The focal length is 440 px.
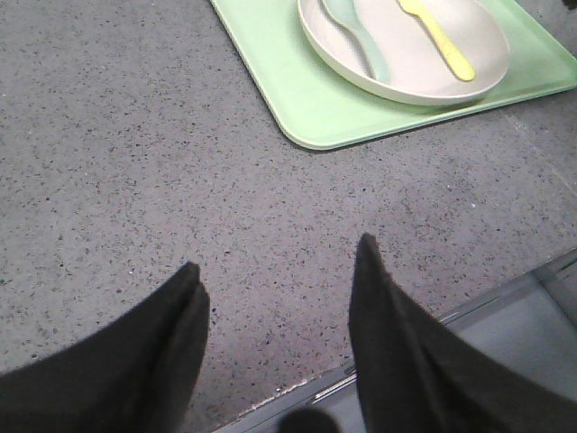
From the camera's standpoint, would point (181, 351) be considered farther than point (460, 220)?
No

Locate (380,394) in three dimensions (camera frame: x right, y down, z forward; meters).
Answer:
(0.019, 0.042, 0.095)

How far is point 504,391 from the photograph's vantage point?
6.7 centimetres

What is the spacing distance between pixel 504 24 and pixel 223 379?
52.4 cm

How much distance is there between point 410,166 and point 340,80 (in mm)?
111

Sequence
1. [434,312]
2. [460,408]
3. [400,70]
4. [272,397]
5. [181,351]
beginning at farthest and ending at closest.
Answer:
[400,70], [434,312], [272,397], [181,351], [460,408]

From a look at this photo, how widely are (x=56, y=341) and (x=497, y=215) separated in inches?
13.35

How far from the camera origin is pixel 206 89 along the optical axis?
0.395m

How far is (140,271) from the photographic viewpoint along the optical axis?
0.960ft

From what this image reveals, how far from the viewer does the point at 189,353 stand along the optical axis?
101 millimetres

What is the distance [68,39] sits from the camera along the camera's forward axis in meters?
0.399

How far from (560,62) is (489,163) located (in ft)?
0.702

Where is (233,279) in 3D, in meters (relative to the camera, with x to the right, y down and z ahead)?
(-0.038, 0.056, 0.301)

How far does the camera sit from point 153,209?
320mm

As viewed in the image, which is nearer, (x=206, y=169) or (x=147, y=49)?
(x=206, y=169)

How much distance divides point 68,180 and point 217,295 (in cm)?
13.8

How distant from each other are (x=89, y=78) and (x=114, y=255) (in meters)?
0.171

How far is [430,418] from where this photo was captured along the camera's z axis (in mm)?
73

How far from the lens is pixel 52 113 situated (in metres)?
0.350

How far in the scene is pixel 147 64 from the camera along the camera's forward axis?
0.400m

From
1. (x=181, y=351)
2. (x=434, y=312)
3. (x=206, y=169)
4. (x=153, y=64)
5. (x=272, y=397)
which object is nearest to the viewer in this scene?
(x=181, y=351)

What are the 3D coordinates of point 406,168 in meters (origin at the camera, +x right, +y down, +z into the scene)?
(0.102, -0.025, 0.387)

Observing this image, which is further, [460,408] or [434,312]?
[434,312]
